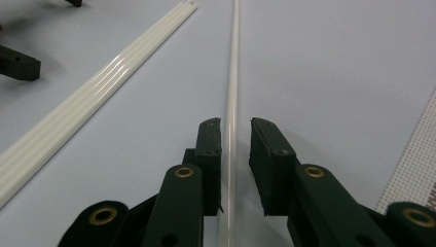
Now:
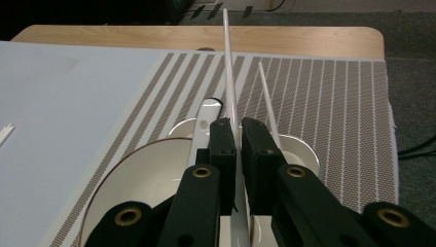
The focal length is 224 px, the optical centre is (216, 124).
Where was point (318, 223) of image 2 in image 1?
on the gripper
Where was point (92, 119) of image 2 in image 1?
[372, 32]
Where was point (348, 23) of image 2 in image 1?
out of view
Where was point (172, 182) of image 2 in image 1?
out of view
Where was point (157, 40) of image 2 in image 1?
out of view
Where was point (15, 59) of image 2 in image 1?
out of view
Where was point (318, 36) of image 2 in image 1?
out of view
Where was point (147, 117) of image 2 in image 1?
out of view
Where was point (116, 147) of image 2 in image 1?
out of view
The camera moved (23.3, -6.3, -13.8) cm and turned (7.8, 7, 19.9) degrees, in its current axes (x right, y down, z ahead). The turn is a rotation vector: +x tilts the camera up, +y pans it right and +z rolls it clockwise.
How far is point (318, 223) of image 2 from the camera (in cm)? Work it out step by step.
Match in image 1: it moves with the camera, so can't triangulate
Estimated depth ≈ 5.1 cm
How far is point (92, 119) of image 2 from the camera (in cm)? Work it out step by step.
Match in image 1: (372, 32)
Lens distortion: small
With the camera's turn undone = (372, 32) rotated by (-7.8, -7, -19.9) degrees = (298, 33)
Disparity in x = 298 - 92 = 206 px
Pixels from centre = 298 - 216 = 82 px
Depth = (focal length · move right - pixels from centre · move ahead) / disparity = (224 · 23.3 - 82 · (-13.8)) / 206 = (5219.2 - (-1131.6)) / 206 = 6350.8 / 206 = 30.8 cm
